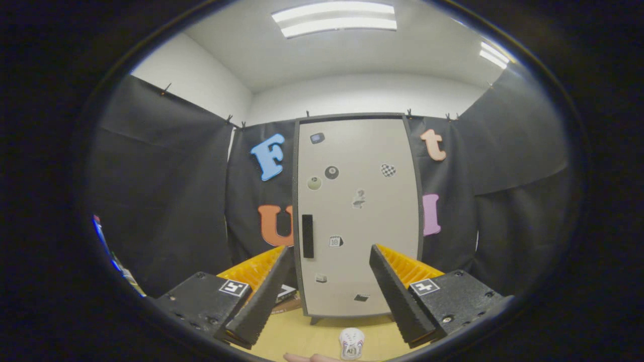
1. I'd like the distance from the camera to the black vertical handle @ (x=307, y=236). Report lengths in millimetres.
450
2. I'd like the distance from the camera to the shoe cabinet @ (x=357, y=216). Report lengths in millimetres.
451
3. I'd like the distance from the camera to the point at (x=381, y=191). Report lengths in millimetres.
451
4. I'd like the distance from the camera to the point at (x=205, y=255). Report lengths in millimetres.
839
5. I'd like the distance from the camera to the point at (x=212, y=199). Report lengths in millimetres.
1008
6. I'd like the distance from the camera to the point at (x=199, y=267). Report lengths in millimetres.
754
7. Out of the point at (x=260, y=96) and the point at (x=280, y=143), which is closer in?
point at (x=280, y=143)
8. Range to the point at (x=393, y=257), in millimetres?
122
